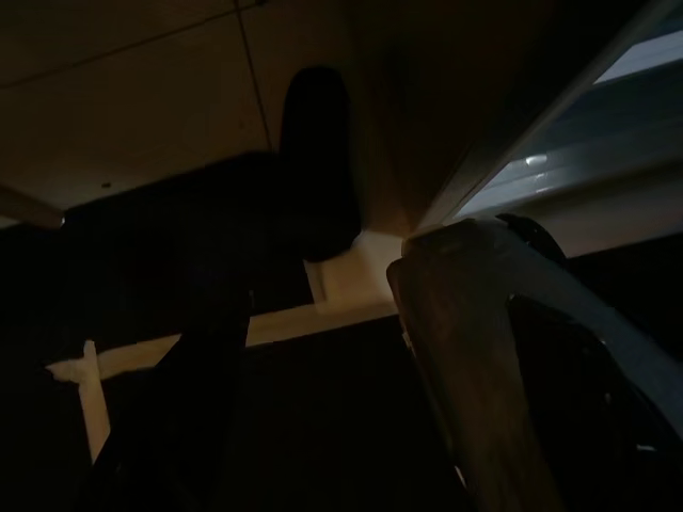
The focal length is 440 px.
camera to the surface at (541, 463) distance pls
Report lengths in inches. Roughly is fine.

~4 in

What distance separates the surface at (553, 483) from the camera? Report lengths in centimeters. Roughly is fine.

~10 cm

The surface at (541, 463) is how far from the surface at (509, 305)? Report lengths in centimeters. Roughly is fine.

~4 cm

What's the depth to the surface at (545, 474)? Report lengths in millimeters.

~100 mm

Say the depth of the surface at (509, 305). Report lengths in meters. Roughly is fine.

~0.11 m

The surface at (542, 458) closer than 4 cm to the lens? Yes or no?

no

